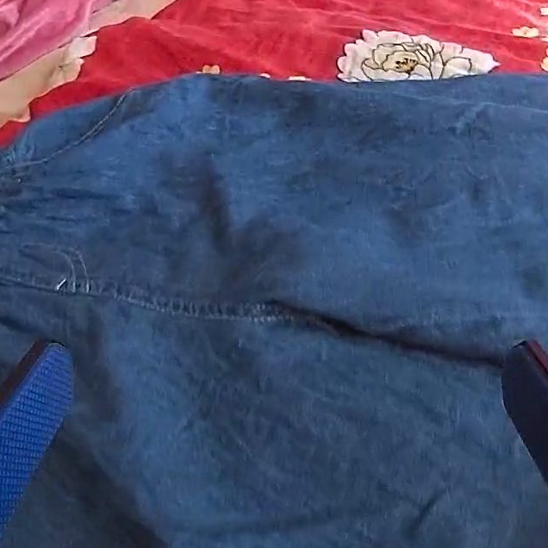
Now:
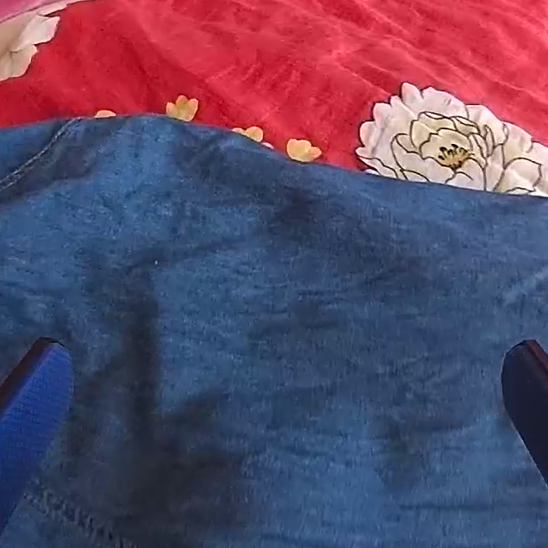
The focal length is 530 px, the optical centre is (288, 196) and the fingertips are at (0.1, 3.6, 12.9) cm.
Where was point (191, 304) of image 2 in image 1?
[242, 172]
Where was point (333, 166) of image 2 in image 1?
[323, 81]
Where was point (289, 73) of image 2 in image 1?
[280, 39]
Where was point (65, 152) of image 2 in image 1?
[130, 106]
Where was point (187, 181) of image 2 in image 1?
[222, 108]
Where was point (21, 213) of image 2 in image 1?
[106, 142]
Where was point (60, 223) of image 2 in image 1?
[137, 145]
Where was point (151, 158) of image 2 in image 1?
[194, 98]
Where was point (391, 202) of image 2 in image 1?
[366, 88]
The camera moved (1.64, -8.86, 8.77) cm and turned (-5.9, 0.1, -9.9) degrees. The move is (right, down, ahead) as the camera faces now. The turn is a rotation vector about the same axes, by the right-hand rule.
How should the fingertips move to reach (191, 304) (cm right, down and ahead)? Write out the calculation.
In image 1: (242, 172)
Lens distortion: small
Without the rotation = (242, 172) rotated by (5.9, -0.1, 9.9) degrees = (250, 109)
Parallax in y = 109 − 304 = -195 px
Pixels from centre = 109 − 196 = -87 px
Depth = (focal length × move down − pixels from centre × move ahead) / parallax = (530 × (-8.86) − (-87) × 8.77) / (-195) = (-4695.8 − (-762.99)) / (-195) = -3932.81 / (-195) = 20.2 cm
Right of the camera = (x − centre x) × depth / focal length = (191 − 288) × 20.2 / 530 = -3.7 cm
Down from the camera = (y − centre y) × depth / focal length = (304 − 196) × 20.2 / 530 = 4.1 cm
From the fingertips = (right, down, depth) − fingertips = (-3.7, 4.1, 20.2) − (0.1, 3.6, 12.9) = (-3.8, 0.5, 7.3) cm
Would the fingertips close on that exact spot? no
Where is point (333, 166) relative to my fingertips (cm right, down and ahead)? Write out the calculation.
In image 1: (323, 81)
Lens distortion: small
Without the rotation = (323, 81) rotated by (5.9, -0.1, 9.9) degrees = (348, 31)
Parallax in y = 31 − 166 = -135 px
Pixels from centre = 31 − 196 = -165 px
Depth = (focal length × move down − pixels from centre × move ahead) / parallax = (530 × (-8.86) − (-165) × 8.77) / (-135) = (-4695.8 − (-1447.05)) / (-135) = -3248.75 / (-135) = 24.1 cm
Right of the camera = (x − centre x) × depth / focal length = (333 − 288) × 24.1 / 530 = 2.0 cm
Down from the camera = (y − centre y) × depth / focal length = (166 − 196) × 24.1 / 530 = -1.4 cm
From the fingertips = (right, down, depth) − fingertips = (2.0, -1.4, 24.1) − (0.1, 3.6, 12.9) = (1.9, -5.0, 11.2) cm
Would the fingertips close on that exact spot? no
